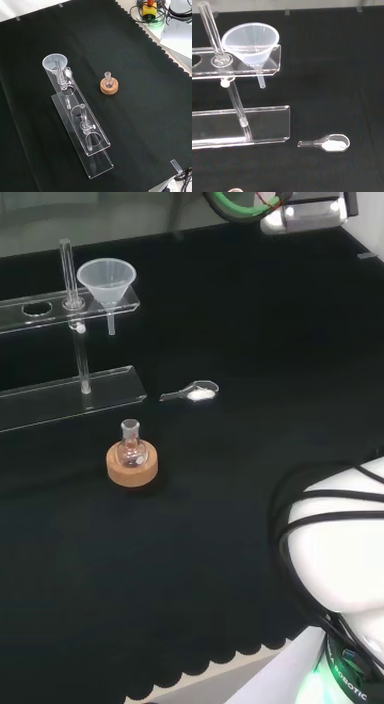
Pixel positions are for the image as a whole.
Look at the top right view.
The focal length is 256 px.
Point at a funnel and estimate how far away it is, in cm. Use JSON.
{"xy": [252, 42], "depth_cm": 44.9}
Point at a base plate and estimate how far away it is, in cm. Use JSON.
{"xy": [270, 124], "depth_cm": 57.3}
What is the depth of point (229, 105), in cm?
61.4
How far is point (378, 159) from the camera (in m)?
0.512
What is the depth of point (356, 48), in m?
0.788
